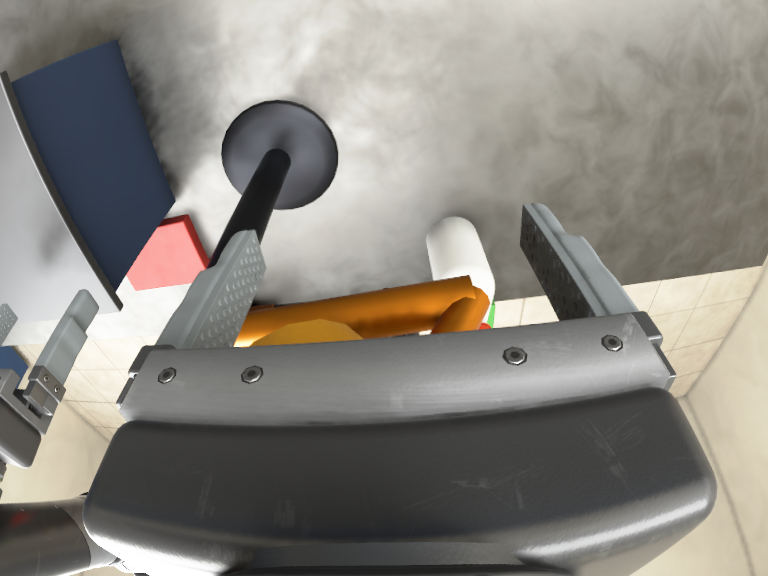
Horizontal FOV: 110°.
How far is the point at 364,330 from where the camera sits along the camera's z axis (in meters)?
0.20

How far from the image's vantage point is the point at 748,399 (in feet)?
6.06

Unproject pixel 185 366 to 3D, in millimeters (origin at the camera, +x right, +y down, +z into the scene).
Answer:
(-43, 17, 77)

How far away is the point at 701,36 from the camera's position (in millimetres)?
305

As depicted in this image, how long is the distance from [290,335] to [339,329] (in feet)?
0.08

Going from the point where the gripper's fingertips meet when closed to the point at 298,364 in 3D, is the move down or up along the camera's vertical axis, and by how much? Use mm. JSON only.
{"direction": "down", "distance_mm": 36}

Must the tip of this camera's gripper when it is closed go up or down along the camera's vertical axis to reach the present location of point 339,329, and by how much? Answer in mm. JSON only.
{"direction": "down", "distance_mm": 39}

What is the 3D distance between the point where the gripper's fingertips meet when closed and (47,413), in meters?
0.23

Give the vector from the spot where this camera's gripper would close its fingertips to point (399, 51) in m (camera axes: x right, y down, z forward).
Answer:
(0.013, -0.215, 0.188)

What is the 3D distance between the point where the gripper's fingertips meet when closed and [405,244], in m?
0.35

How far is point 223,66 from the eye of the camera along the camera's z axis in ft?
1.14

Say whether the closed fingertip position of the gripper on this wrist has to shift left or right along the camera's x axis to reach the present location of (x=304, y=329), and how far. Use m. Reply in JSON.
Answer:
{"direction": "left", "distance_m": 0.034}

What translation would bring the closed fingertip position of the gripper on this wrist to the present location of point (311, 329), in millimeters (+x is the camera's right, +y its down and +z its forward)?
(-31, 38, -4)

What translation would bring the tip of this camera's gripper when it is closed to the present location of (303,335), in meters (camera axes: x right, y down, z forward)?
(-0.034, 0.040, -0.009)

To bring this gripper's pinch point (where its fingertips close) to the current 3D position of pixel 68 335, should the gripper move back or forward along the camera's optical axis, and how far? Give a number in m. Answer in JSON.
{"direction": "forward", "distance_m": 0.044}

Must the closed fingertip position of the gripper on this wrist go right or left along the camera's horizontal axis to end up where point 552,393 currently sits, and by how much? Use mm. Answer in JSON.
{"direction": "right", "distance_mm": 27}

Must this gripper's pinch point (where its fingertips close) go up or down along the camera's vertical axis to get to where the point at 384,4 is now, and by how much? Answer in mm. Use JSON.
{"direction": "up", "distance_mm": 252}

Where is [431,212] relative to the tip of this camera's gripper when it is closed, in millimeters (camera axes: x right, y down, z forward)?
(56, -71, 320)
